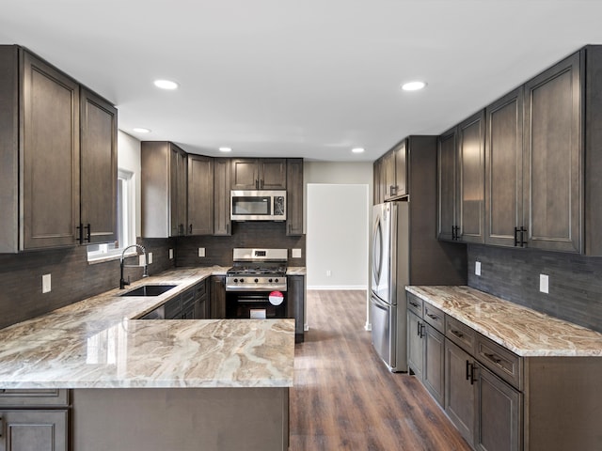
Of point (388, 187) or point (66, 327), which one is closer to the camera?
point (66, 327)

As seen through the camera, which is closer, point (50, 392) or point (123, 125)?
point (50, 392)

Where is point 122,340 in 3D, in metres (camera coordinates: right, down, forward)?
(-0.91, 0.59, 1.83)

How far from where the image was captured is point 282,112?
2801 millimetres

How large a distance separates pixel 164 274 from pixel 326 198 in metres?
4.56

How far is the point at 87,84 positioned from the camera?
223cm

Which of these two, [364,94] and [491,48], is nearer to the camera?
[491,48]

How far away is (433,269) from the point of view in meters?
3.54

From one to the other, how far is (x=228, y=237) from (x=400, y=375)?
2.78 metres

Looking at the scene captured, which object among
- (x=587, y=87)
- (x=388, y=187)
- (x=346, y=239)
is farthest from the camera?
(x=346, y=239)

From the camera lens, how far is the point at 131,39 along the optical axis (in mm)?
1702

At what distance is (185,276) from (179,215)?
2.39 ft

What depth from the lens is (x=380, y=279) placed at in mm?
3857

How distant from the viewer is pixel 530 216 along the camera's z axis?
7.07 ft

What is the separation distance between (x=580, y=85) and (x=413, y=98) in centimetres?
94

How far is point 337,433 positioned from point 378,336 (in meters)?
1.53

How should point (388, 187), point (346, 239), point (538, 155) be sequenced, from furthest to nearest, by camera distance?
point (346, 239) → point (388, 187) → point (538, 155)

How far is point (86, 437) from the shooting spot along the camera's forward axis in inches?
59.1

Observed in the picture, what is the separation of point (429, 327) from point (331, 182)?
2.56 metres

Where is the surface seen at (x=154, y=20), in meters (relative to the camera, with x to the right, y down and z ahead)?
(-0.63, -0.88, 1.53)

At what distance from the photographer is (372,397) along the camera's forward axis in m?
3.06

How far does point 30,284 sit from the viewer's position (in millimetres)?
2195

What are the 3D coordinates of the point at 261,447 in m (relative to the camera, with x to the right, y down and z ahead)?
(-0.16, 0.94, 1.51)
